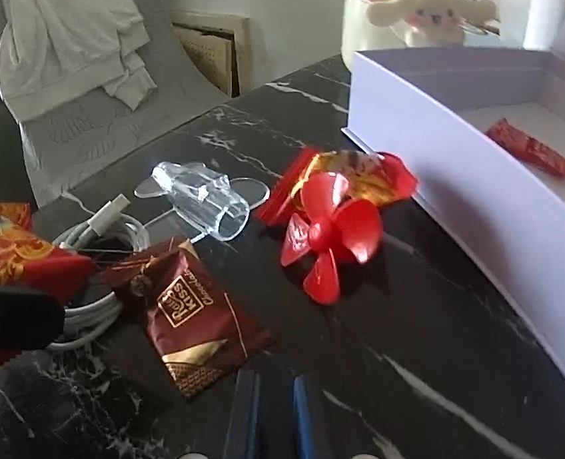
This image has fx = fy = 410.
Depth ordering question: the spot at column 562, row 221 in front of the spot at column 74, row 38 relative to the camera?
yes
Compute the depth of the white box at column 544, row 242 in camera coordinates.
roughly 14.1cm
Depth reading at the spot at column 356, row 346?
roughly 15.5cm
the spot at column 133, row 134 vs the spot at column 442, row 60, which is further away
the spot at column 133, row 134
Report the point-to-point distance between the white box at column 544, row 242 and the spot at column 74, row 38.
roughly 84.4cm
